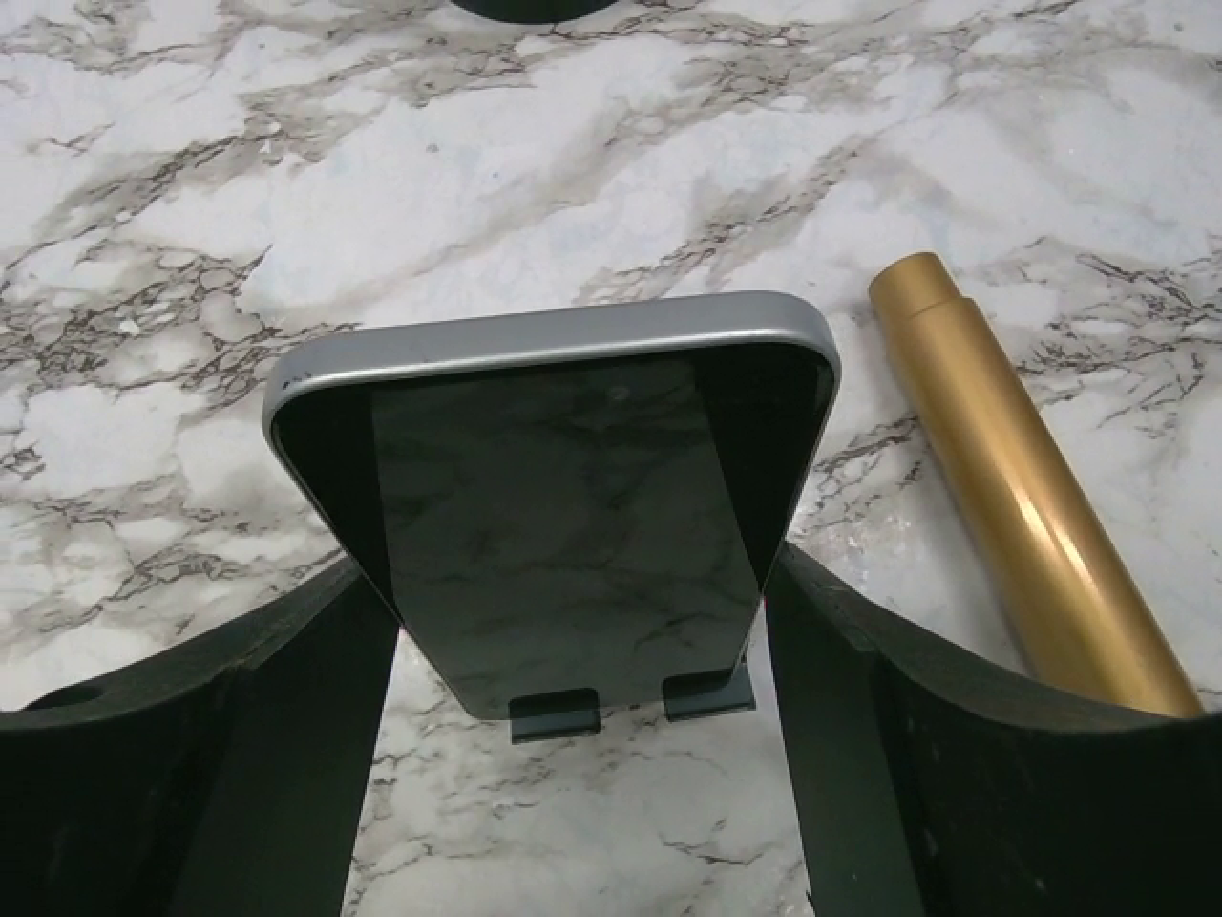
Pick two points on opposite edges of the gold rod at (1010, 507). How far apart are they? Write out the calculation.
True size: about 3.1 cm
Edge pixels: (973, 529), (1071, 474)
Apparent size = sqrt((1071 - 973)^2 + (529 - 474)^2) = 112 px
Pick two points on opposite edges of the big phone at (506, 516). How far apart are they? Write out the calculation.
True size: about 7.0 cm
Edge pixels: (334, 534), (800, 486)
Apparent size = sqrt((800 - 334)^2 + (534 - 486)^2) = 468 px
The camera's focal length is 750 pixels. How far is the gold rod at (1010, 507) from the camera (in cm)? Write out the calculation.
Distance = focal length * true size / apparent size = 750 * 3.1 / 112 = 20.8 cm
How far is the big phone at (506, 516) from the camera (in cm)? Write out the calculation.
Distance = focal length * true size / apparent size = 750 * 7.0 / 468 = 11.2 cm
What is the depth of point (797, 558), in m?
0.133
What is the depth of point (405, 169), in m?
0.285
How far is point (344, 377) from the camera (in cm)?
8.3
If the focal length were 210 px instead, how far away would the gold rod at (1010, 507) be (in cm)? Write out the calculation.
Distance = focal length * true size / apparent size = 210 * 3.1 / 112 = 5.8 cm
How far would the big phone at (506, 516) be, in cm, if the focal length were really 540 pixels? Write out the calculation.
Distance = focal length * true size / apparent size = 540 * 7.0 / 468 = 8.1 cm
